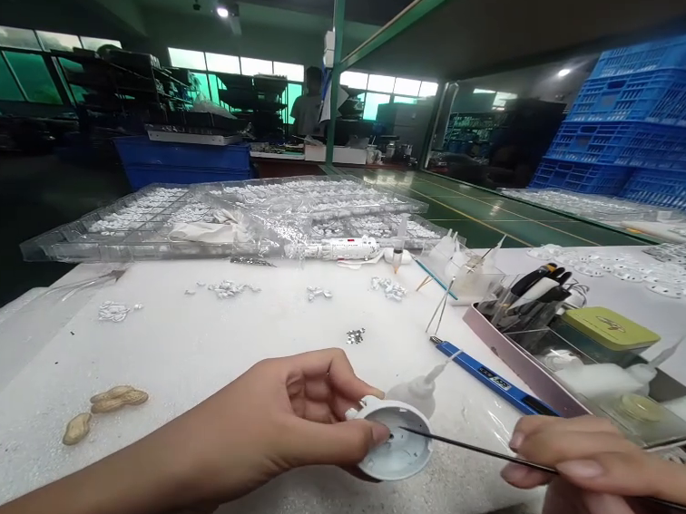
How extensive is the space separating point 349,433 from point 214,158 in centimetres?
187.0

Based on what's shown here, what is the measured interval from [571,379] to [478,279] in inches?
7.23

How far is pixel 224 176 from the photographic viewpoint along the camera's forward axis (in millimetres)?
1765

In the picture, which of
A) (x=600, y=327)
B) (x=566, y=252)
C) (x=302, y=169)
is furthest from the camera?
(x=302, y=169)

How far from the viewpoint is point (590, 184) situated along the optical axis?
1426 mm

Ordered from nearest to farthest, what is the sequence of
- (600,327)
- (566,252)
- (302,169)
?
(600,327)
(566,252)
(302,169)

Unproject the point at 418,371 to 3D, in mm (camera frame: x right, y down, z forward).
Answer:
(70, 142, 259)

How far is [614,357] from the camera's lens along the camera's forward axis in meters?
0.25

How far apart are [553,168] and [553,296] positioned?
5.812ft

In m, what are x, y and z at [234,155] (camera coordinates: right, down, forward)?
(-0.617, -0.762, 1.668)

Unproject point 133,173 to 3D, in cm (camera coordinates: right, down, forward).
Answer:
(-115.1, -60.2, 159.7)

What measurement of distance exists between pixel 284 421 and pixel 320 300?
0.23 meters

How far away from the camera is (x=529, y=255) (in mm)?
545

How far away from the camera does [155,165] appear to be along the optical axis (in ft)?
5.20

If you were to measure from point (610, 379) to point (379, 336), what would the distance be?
0.19 meters

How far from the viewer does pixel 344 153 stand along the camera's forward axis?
1.88 m

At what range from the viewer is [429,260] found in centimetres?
46.6

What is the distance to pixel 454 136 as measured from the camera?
6653 millimetres

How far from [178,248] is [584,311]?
1.700ft

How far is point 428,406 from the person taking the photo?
0.616ft

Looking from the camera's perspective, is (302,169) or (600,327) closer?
(600,327)

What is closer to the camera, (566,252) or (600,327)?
(600,327)
